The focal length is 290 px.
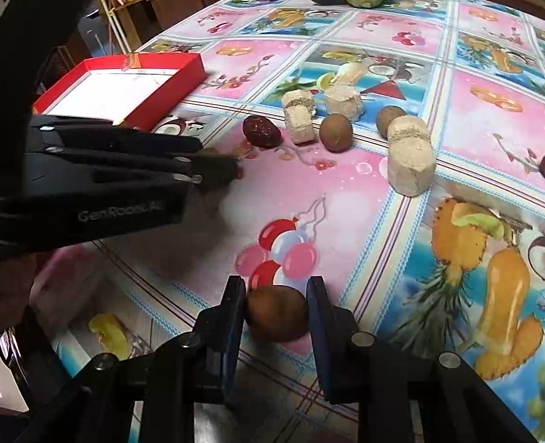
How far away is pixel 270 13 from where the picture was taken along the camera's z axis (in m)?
0.379

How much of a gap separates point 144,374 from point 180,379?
0.015 metres

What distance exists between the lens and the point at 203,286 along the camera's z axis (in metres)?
0.141

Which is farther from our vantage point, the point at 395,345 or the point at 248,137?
the point at 248,137

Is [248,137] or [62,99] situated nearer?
[248,137]

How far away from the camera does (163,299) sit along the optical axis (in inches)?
5.52

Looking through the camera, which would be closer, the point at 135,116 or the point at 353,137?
the point at 353,137

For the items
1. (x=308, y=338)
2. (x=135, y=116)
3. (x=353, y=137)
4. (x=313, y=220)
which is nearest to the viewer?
(x=308, y=338)

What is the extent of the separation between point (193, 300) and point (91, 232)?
70mm

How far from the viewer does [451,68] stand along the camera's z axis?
0.700 ft

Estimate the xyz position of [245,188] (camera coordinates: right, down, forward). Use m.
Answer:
(-0.016, -0.019, 0.173)

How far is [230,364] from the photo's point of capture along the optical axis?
79 millimetres

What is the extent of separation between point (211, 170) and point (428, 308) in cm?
13.2

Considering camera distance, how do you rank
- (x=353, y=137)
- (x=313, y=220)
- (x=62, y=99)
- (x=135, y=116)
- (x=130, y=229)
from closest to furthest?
(x=130, y=229), (x=313, y=220), (x=353, y=137), (x=135, y=116), (x=62, y=99)

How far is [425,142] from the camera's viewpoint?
135 mm

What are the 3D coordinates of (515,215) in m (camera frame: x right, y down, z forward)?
(0.141, -0.001, 0.125)

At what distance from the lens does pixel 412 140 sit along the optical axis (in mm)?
137

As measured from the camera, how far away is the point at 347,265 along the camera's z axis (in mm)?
134

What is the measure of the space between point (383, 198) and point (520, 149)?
12.6 cm

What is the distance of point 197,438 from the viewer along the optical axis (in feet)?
0.314

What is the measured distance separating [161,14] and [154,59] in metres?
1.566

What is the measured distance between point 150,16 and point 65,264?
227.3 cm

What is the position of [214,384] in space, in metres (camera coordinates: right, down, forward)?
(-0.015, 0.043, 0.067)
